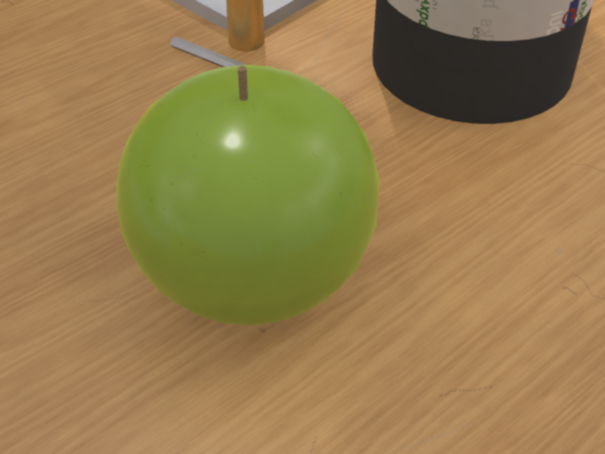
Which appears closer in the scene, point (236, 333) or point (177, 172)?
point (177, 172)

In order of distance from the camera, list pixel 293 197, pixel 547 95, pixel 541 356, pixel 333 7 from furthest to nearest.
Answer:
pixel 333 7, pixel 547 95, pixel 541 356, pixel 293 197

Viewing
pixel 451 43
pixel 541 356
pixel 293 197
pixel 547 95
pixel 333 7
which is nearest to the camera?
pixel 293 197

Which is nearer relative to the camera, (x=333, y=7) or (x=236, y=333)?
(x=236, y=333)

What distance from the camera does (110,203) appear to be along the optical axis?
13.37 inches

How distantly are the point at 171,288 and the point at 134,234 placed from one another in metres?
0.019

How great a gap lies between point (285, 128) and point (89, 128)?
0.142 m

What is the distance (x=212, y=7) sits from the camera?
1.379 ft

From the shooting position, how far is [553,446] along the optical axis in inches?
10.54

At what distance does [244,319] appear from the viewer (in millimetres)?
272

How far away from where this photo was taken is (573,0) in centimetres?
34.2

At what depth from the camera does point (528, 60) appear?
353 mm

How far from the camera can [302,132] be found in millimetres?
256

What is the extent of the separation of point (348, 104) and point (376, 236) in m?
0.077

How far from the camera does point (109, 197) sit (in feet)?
1.122

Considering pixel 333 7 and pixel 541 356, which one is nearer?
pixel 541 356

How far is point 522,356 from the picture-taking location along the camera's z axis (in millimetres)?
291

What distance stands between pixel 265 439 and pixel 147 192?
0.080 metres

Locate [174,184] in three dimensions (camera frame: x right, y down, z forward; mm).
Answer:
(-35, -12, 252)

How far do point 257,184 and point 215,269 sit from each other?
0.027 metres

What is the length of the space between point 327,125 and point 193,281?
5.9 cm

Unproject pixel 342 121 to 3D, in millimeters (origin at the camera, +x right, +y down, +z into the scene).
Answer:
(12, -31, 269)

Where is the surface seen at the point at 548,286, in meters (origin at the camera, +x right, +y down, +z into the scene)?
(0.084, 0.020, 0.311)
